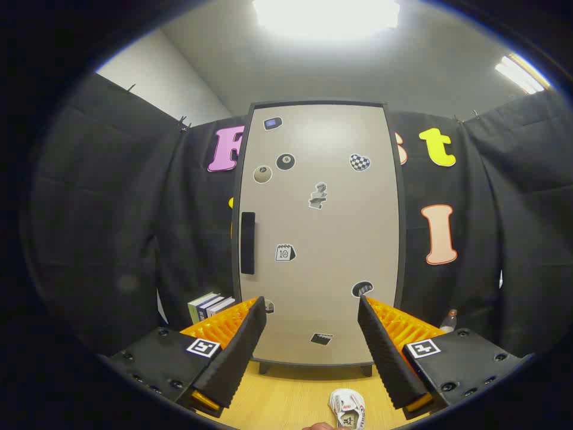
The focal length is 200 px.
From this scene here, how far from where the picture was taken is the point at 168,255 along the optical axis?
35.23 inches

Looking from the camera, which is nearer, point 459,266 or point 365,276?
point 365,276

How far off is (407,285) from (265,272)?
23.99 inches

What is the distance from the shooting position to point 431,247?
24.70 inches

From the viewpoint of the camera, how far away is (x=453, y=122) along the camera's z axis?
2.117ft

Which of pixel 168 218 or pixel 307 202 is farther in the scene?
pixel 168 218

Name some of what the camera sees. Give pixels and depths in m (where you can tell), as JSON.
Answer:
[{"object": "wooden table", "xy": [295, 397]}, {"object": "tall beige shoe cabinet", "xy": [318, 233], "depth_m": 0.400}, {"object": "small white shoe", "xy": [348, 409]}, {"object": "dark vertical handle", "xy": [248, 243], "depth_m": 0.416}, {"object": "small bottle", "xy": [449, 321]}]

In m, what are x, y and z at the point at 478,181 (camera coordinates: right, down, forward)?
(0.859, -0.197, 0.552)

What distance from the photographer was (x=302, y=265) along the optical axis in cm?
40.2

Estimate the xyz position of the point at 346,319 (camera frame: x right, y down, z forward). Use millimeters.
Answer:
(127, 272, 370)

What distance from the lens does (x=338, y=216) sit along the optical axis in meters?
0.394

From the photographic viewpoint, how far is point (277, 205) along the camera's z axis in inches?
16.70

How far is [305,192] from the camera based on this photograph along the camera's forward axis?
414mm

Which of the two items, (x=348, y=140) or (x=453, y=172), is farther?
(x=453, y=172)

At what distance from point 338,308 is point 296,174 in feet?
1.167

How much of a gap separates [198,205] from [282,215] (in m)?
0.674

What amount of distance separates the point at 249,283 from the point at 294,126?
443mm

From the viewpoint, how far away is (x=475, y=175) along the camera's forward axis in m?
0.564
